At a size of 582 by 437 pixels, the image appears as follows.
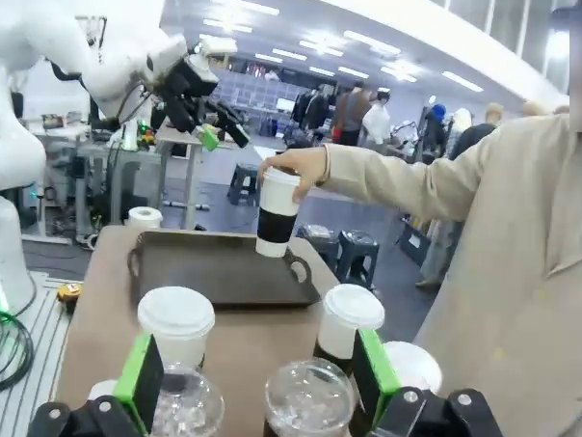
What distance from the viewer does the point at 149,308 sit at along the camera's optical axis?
1.167ft

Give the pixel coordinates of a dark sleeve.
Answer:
[275,225]

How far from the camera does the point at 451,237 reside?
2.669 metres

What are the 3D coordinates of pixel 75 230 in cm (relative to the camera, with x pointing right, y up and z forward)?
(-163.5, -7.5, 230.8)

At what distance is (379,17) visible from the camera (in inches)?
152.12

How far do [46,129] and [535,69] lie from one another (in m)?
6.184

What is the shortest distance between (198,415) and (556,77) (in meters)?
6.373

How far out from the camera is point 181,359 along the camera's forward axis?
0.362 m

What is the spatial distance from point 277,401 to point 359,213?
4313 mm

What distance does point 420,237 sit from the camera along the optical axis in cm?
342.5

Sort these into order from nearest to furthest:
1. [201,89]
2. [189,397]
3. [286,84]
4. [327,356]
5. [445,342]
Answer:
[189,397] → [327,356] → [201,89] → [445,342] → [286,84]

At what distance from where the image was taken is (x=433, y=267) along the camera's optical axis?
2.797 meters

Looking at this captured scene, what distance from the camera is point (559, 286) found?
0.407 m

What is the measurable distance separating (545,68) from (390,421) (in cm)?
629.7

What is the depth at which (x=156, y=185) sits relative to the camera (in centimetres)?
266.3

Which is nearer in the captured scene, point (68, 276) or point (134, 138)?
point (68, 276)

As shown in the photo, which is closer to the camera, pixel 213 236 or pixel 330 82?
pixel 213 236

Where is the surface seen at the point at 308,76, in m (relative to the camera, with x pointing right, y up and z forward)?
(0.323, 2.588, 6.031)
